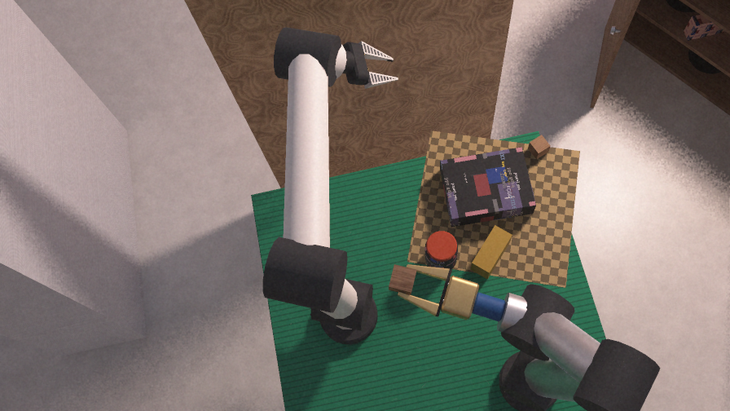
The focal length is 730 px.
Query: depth from camera for point <613, 402>
A rough figure will do.
Result: About 4 feet
Query: In this picture, how far from the camera is the block located at <538, 147>? A rough figure will do.
Result: About 6 feet
Query: From point <613, 402>, how far is point <600, 64>? A rough figure will do.
Result: About 6 feet
Query: Distance from the block located at <538, 147> to point <567, 261>? A rough figure will do.
Result: About 1 foot
Query: please estimate depth for the box located at <487, 187>
A rough figure will do.
Result: About 6 feet
Query: Give me the depth of point <620, 365>. A rough figure will do.
Result: About 4 feet
Query: is point <618, 395> behind point <567, 261> depth-wise
Result: Nope
Query: Would point <600, 64> be farther from the viewpoint than point <335, 115>?
Result: Yep
